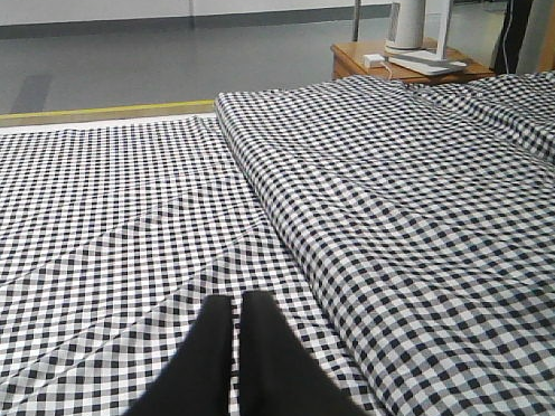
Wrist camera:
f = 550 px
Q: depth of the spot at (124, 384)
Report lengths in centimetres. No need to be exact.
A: approximately 67 cm
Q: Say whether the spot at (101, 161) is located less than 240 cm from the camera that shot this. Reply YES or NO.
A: YES
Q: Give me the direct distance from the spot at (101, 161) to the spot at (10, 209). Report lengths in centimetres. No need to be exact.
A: approximately 25 cm
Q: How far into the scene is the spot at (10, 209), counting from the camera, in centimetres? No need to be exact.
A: approximately 102 cm
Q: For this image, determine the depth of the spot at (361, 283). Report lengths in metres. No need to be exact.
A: approximately 0.72 m
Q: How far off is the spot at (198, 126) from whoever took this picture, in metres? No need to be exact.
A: approximately 1.40 m
